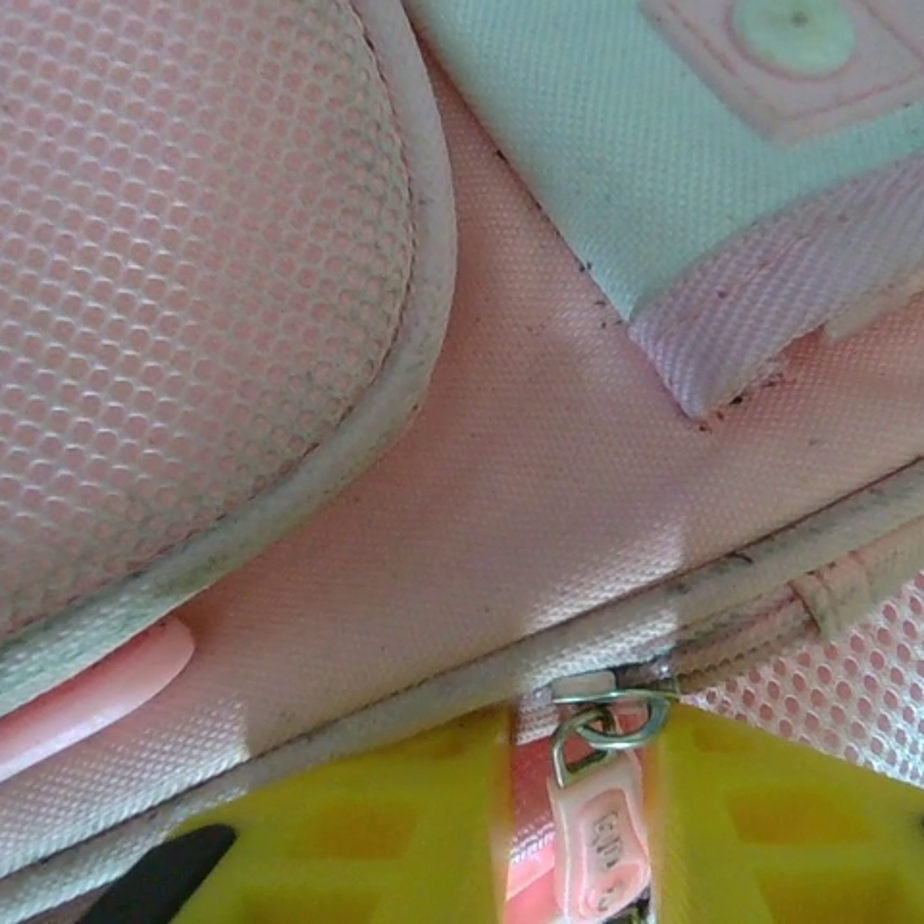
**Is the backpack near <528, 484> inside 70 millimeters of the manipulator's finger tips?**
yes

